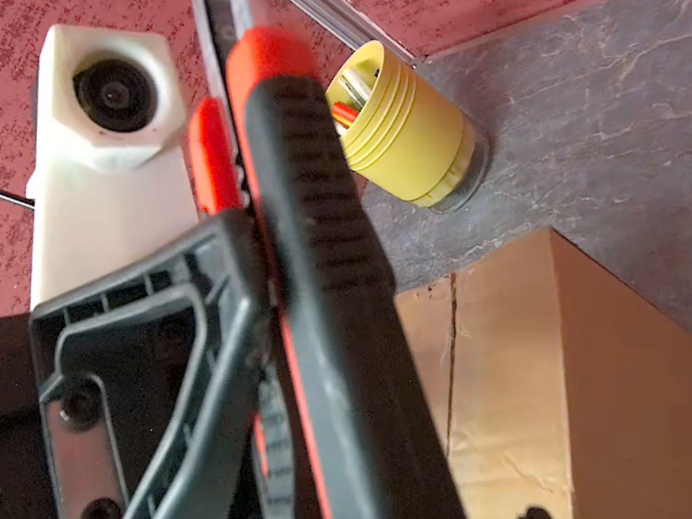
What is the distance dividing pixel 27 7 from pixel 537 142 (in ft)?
1.900

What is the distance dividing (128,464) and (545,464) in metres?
0.155

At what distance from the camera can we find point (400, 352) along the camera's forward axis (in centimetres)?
7.3

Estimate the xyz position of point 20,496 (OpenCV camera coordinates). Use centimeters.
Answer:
(-6.6, 4.5, 12.5)

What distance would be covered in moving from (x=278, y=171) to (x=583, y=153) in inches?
18.12

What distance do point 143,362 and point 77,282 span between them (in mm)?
47

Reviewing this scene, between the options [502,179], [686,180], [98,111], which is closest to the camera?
[98,111]

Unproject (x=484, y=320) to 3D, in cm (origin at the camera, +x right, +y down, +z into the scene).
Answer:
(6.6, 2.6, 26.5)

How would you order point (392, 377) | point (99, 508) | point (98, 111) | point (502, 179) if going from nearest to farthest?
point (392, 377), point (99, 508), point (98, 111), point (502, 179)

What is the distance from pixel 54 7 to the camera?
2.185 feet

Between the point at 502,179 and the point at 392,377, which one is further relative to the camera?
the point at 502,179

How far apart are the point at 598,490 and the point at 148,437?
16.8 centimetres

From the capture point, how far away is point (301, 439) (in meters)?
0.081

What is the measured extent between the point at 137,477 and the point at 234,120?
69mm

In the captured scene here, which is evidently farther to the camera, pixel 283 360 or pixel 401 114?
pixel 401 114

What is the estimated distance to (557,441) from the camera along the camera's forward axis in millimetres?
211

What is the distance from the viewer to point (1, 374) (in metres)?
0.127

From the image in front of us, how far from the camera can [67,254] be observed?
157 mm

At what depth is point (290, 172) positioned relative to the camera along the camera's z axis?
0.077 metres

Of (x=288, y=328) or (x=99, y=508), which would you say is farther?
(x=99, y=508)

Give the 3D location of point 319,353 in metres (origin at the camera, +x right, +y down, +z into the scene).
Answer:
(-0.003, 0.011, 0.073)

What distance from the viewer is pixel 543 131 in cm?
52.9

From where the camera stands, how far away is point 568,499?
200 millimetres
